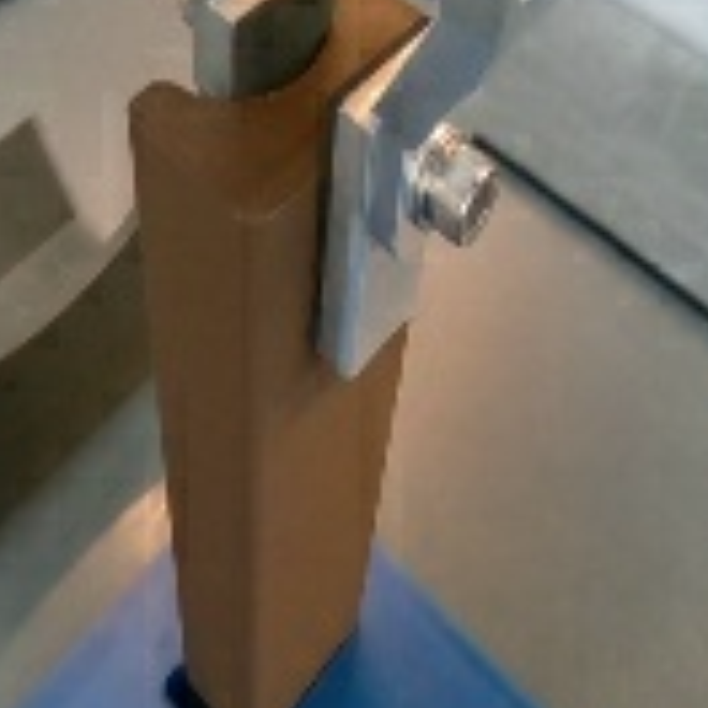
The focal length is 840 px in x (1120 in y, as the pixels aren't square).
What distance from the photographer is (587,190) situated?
42.2 cm

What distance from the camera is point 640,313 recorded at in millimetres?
398

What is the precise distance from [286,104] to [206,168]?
0.02 meters

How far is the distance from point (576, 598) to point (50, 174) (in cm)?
26.4

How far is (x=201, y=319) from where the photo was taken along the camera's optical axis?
0.469 feet

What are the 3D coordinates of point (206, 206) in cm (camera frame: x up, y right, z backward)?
(1.7, -2.3, -13.0)

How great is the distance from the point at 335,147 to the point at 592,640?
0.23 m

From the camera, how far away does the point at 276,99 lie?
13.6 cm

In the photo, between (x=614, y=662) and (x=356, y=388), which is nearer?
(x=356, y=388)

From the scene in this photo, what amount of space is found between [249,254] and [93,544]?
215mm

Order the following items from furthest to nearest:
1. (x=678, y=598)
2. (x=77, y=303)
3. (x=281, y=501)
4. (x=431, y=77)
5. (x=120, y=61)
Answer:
1. (x=120, y=61)
2. (x=678, y=598)
3. (x=77, y=303)
4. (x=281, y=501)
5. (x=431, y=77)

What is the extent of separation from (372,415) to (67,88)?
0.33m

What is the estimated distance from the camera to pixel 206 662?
0.707 ft

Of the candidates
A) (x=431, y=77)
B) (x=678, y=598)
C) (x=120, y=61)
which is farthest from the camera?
(x=120, y=61)

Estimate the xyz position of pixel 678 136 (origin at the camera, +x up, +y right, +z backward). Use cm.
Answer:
(7.3, 14.5, -40.4)

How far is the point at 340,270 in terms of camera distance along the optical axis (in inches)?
5.46

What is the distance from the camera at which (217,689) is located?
21.8cm

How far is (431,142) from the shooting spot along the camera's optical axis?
0.12 metres

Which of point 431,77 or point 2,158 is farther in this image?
point 2,158

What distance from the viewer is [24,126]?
1.213ft

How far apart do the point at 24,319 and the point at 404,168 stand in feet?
0.92

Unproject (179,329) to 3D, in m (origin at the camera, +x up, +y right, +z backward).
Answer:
(0.003, -0.031, -0.148)

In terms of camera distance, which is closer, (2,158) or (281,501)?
(281,501)
